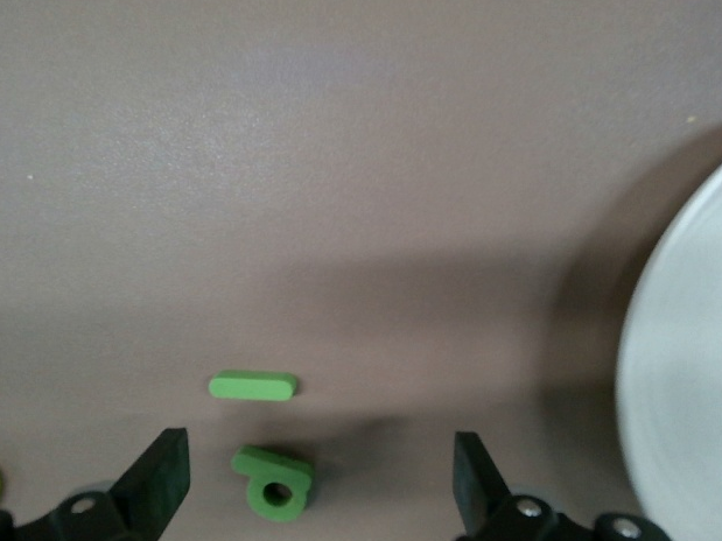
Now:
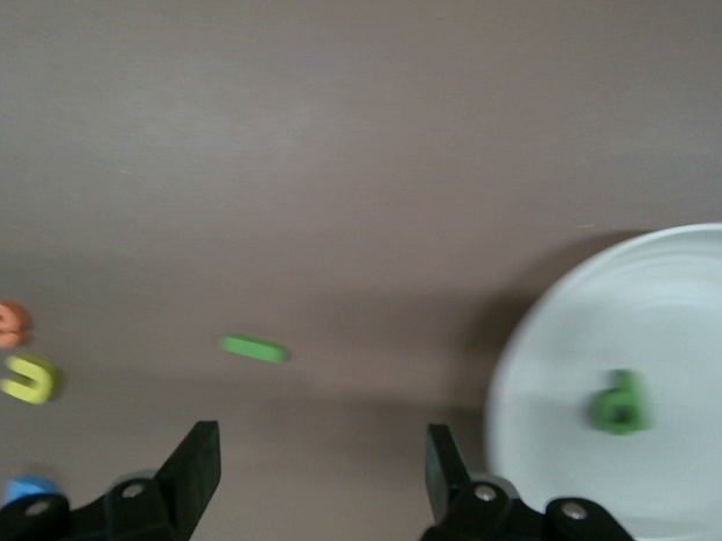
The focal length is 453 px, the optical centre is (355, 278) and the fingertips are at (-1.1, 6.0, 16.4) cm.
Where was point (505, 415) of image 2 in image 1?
[637, 408]
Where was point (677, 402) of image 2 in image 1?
out of view
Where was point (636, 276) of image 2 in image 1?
out of view
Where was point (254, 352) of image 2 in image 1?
[257, 392]
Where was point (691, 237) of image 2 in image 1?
out of view
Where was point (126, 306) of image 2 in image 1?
[68, 361]
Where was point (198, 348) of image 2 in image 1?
[180, 400]
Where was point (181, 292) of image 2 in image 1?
[140, 328]
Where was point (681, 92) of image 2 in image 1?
out of view
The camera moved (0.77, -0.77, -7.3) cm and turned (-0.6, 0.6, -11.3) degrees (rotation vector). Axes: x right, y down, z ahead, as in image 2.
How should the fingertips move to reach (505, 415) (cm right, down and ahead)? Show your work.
Same point in image 1: (637, 408)
Lens distortion: small
Corrected for the turn = (637, 408) rotated by (0.6, -0.6, 11.3) degrees = (599, 454)
Parallax in x = 599 - 505 = 94 px
Pixels from centre = 599 - 355 = 244 px
Depth = (focal length * move right - pixels from centre * move ahead) / parallax = (453 * 0.77 - 244 * (-7.3)) / 94 = (348.81 - (-1781.2)) / 94 = 2130.01 / 94 = 22.7 cm
Right of the camera = (x - centre x) * depth / focal length = (505 - 355) * 22.7 / 453 = 7.5 cm
Down from the camera = (y - centre y) * depth / focal length = (415 - 278) * 22.7 / 453 = 6.9 cm
From the fingertips = (right, down, depth) - fingertips = (7.5, 6.9, 22.7) - (-1.1, 6.0, 16.4) = (8.6, 0.9, 6.3) cm
Between the fingers? no
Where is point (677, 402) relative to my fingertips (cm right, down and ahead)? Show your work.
Same point in image 1: out of view, so can't triangulate
Depth ≈ 23.7 cm
Right of the camera ≈ 17.1 cm
Down from the camera ≈ 6.6 cm
From the fingertips = (right, down, depth) - fingertips = (17.1, 6.6, 23.7) - (-1.1, 6.0, 16.4) = (18.2, 0.6, 7.3) cm
Between the fingers? no
